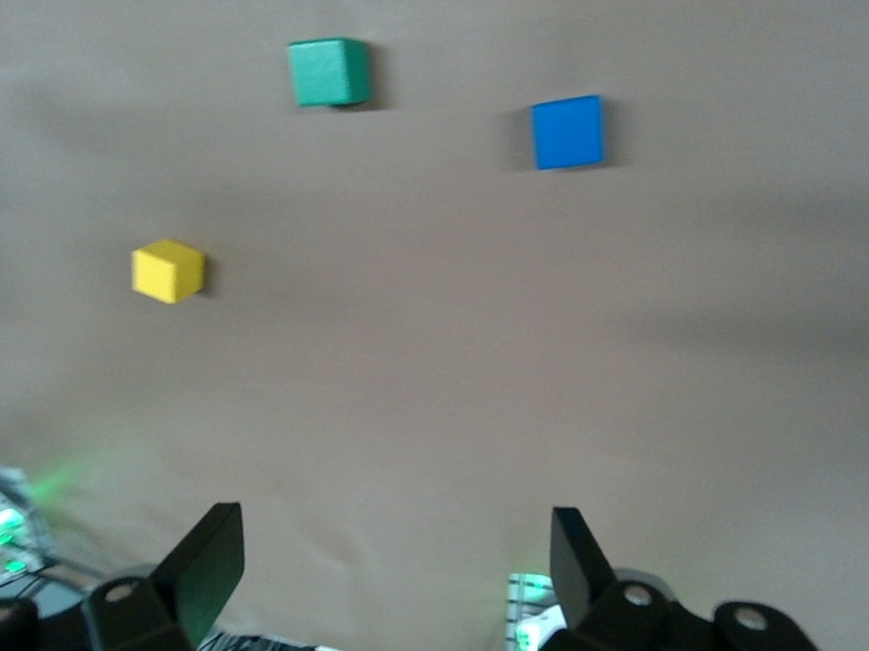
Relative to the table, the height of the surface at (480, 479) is 0mm.
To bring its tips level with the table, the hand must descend 373mm.
